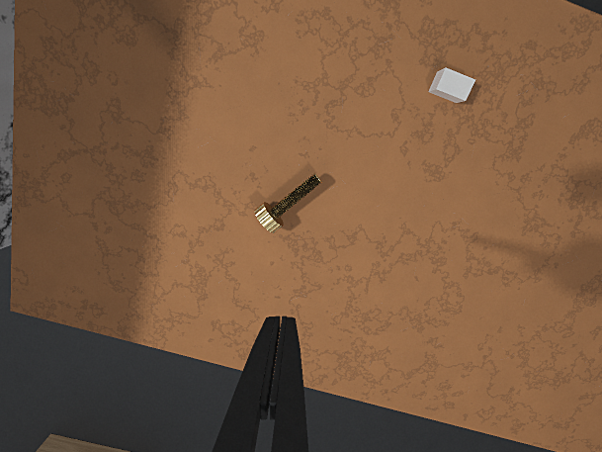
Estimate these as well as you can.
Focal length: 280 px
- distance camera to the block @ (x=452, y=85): 30.7 cm
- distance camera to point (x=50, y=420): 169.2 cm
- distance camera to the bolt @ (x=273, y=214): 35.0 cm
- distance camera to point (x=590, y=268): 39.3 cm
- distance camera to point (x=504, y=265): 39.4 cm
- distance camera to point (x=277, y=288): 41.1 cm
